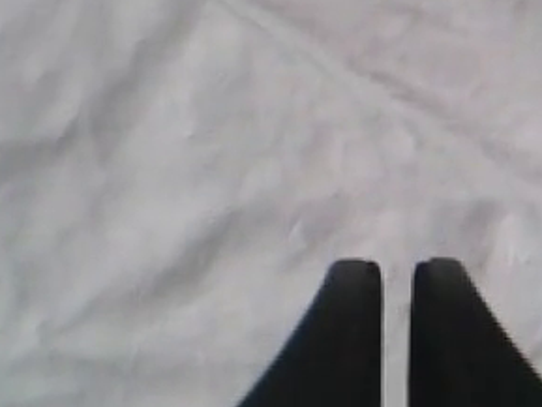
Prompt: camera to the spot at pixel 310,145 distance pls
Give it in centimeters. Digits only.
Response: 30.5

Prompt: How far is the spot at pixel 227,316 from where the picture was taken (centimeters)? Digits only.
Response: 31.1

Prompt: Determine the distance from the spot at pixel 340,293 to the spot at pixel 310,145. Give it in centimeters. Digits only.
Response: 20.1

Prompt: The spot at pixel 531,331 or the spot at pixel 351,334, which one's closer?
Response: spot at pixel 351,334

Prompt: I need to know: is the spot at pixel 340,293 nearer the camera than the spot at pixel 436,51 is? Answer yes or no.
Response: yes

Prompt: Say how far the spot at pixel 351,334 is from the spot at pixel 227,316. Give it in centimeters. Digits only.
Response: 21.7

